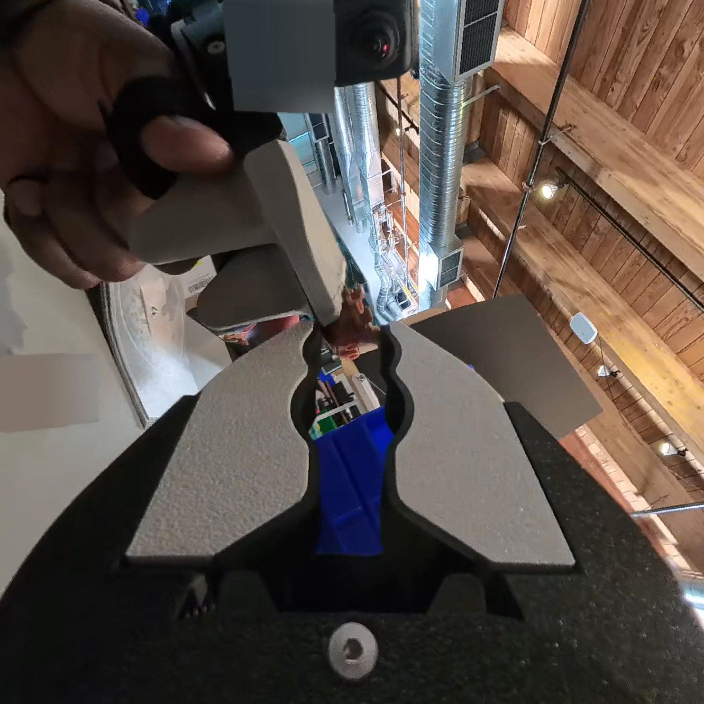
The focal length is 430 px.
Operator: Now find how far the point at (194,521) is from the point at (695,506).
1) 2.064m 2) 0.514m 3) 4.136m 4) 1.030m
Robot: 3) 4.136m
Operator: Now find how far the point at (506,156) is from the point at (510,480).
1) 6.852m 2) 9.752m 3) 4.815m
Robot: 3) 4.815m
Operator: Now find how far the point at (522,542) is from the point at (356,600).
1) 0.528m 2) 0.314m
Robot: 2) 0.314m
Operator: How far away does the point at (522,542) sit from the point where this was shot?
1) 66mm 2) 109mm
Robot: 1) 66mm
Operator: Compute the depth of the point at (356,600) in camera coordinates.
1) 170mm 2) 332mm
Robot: 2) 332mm
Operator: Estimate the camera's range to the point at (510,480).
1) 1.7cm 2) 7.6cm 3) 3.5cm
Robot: 2) 7.6cm
